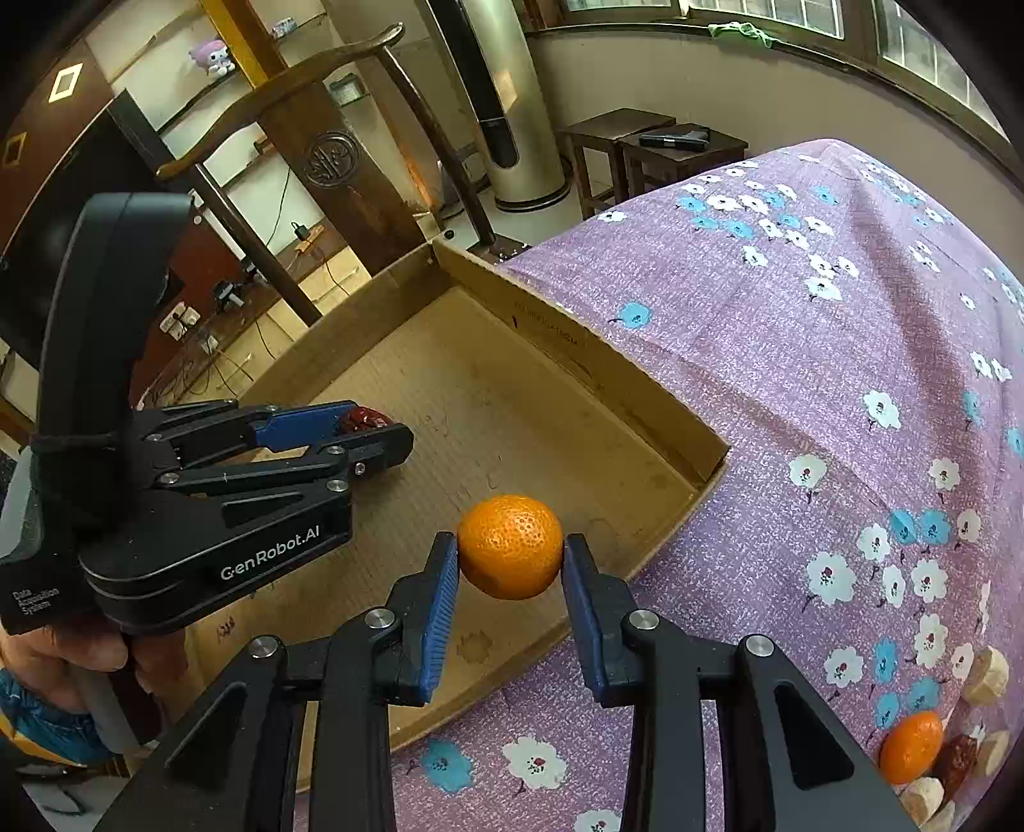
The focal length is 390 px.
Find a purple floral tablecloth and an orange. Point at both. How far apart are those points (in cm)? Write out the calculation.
Purple floral tablecloth: at (832, 384), depth ≈ 15.4 cm
Orange: at (511, 546), depth ≈ 11.2 cm
Gap in the image plane ≈ 18.3 cm
Depth gap = 15.4 - 11.2 = 4.2 cm
Straight-line distance = sqrt(gap in the image plane^2 + depth gap^2) = sqrt(18.3^2 + 4.2^2) = 18.8 cm
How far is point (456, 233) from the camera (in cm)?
167.8
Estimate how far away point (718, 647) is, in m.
0.070
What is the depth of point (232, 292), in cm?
131.3
